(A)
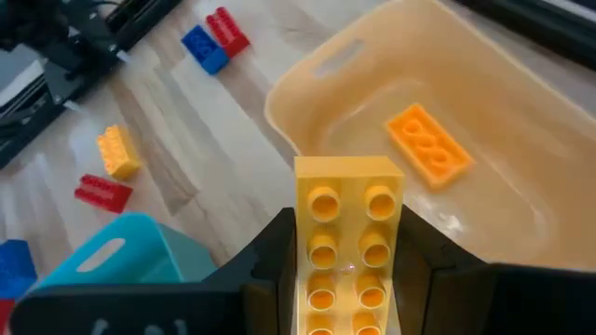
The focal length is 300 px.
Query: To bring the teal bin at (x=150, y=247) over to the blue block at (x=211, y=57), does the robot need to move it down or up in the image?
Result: Up
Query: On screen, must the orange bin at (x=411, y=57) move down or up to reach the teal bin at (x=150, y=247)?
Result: Down
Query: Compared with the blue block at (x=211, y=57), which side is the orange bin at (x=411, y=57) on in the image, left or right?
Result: Right
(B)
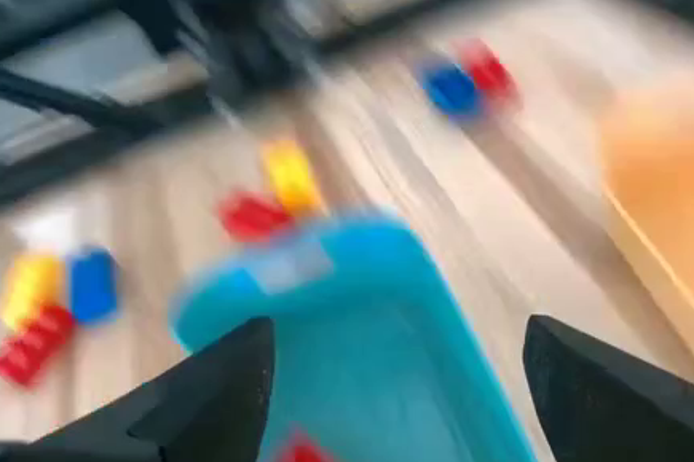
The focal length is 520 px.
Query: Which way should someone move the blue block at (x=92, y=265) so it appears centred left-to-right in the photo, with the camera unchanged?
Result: Right
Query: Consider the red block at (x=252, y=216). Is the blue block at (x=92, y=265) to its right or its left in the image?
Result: Left
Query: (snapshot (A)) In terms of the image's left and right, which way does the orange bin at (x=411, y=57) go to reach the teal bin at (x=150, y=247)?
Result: Left
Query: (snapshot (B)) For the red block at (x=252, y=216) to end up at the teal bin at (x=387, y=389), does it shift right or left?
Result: Right
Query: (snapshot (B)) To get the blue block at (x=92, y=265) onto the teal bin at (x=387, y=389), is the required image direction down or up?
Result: Down
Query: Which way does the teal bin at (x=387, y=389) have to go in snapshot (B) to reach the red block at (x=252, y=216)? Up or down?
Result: Up
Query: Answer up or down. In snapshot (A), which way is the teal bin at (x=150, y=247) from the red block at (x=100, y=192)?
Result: Down
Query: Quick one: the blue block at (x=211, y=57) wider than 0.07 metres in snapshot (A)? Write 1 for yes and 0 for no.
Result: 0
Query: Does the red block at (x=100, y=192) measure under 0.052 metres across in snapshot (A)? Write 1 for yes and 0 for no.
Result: 1
